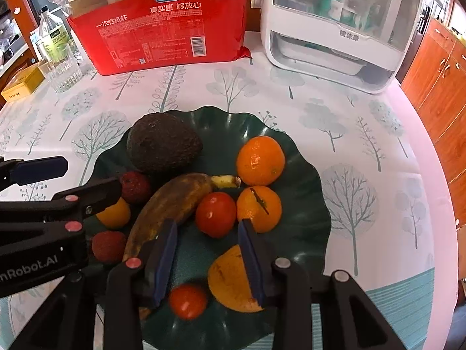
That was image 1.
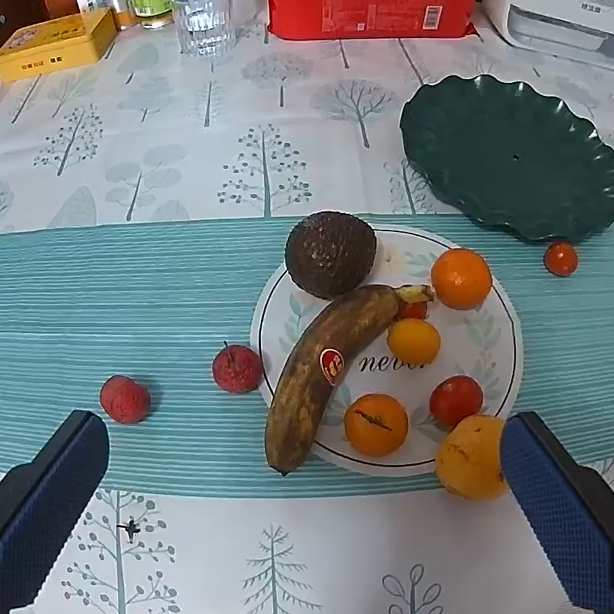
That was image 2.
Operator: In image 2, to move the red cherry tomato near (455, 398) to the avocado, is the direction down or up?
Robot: up
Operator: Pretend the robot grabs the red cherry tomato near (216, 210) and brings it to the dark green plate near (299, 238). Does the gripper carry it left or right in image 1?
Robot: right
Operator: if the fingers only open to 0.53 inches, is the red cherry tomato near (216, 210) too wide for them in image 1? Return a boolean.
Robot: true
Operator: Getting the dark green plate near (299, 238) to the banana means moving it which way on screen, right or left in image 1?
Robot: left
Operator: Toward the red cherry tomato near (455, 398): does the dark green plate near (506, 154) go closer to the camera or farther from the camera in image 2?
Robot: closer
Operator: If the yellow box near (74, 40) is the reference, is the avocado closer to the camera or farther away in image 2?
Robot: closer
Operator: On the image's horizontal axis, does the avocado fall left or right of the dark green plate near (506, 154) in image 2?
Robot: left
